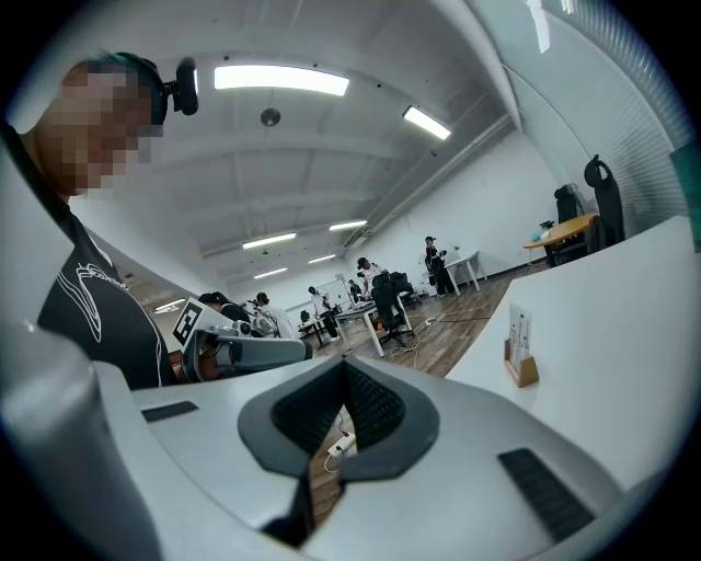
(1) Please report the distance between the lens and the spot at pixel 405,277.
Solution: 5.30 m
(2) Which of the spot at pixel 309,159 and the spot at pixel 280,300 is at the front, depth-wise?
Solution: The spot at pixel 309,159
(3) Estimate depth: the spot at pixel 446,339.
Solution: 2.07 m
